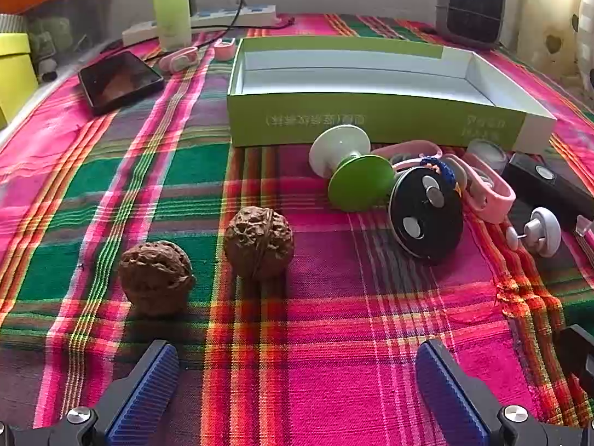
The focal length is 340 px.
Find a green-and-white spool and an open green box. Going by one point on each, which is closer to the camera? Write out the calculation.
Green-and-white spool: at (350, 166), depth ≈ 14.3 cm
Open green box: at (380, 123), depth ≈ 19.2 cm
Depths: 14.3 < 19.2
Answer: green-and-white spool
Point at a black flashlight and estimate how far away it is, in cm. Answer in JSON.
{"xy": [549, 188], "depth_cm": 15.4}
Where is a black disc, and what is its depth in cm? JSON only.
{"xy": [426, 213], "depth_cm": 14.2}
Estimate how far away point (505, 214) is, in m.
0.16
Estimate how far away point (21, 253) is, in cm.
14.8
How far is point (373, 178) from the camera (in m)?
0.15
